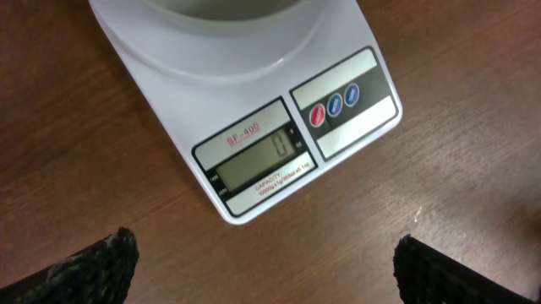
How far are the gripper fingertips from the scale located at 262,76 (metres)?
That's about 0.113m.
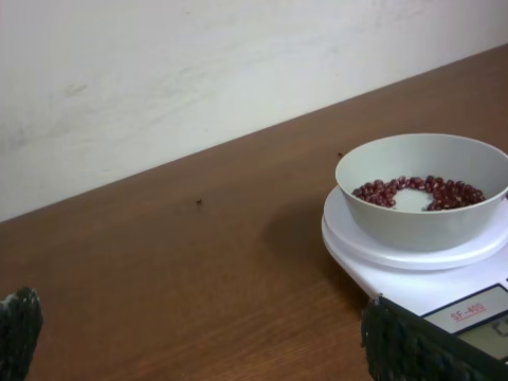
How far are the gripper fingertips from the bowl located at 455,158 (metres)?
That's about 0.296m.
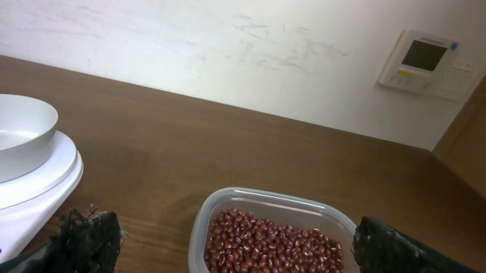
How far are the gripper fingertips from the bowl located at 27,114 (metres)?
That's about 0.327m.
